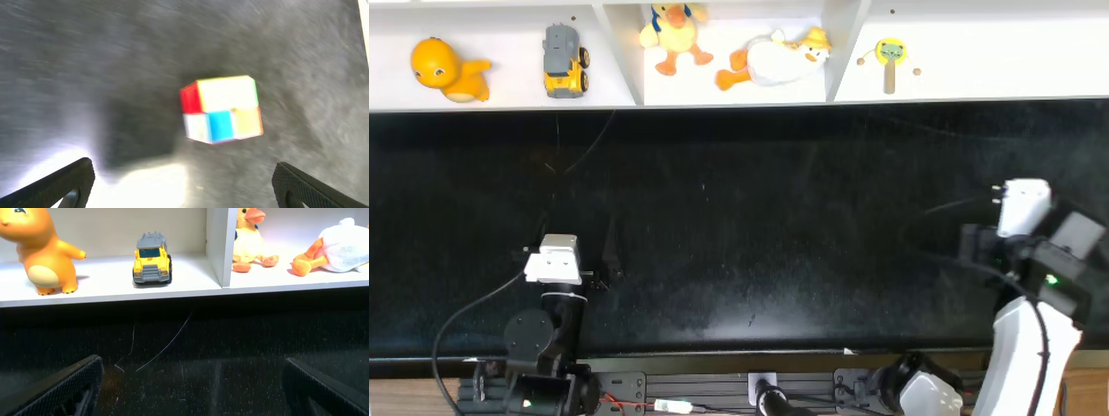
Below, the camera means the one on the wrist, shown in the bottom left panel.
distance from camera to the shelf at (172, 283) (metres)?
Roughly 0.321 m from the viewpoint.
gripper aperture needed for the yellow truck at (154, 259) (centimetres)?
The yellow truck at (154, 259): about 5.6 cm.
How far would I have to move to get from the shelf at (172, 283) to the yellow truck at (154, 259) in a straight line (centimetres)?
I get 5.3 cm.
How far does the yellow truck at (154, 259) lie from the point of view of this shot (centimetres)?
28.8 cm or so.
